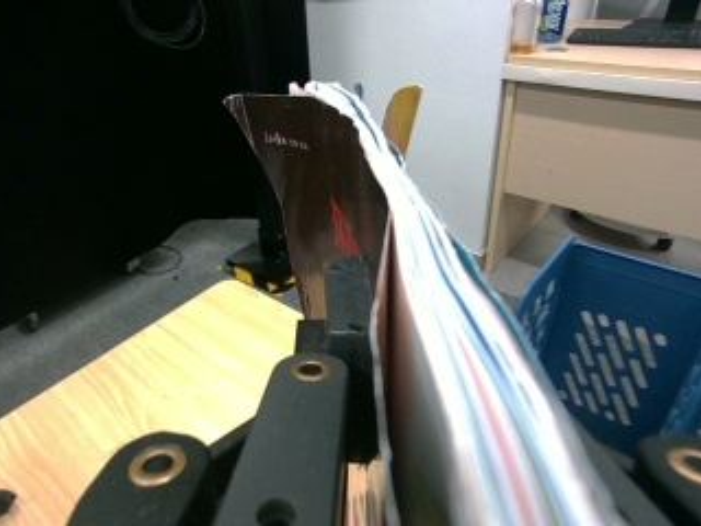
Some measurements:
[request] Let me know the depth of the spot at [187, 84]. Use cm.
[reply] 154 cm
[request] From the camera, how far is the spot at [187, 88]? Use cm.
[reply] 155 cm
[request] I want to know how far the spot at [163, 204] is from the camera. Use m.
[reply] 1.70 m
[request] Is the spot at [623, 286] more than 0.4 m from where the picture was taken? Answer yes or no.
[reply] no
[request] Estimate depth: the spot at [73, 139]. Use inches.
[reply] 53 in
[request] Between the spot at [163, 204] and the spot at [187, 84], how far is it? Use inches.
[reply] 17 in
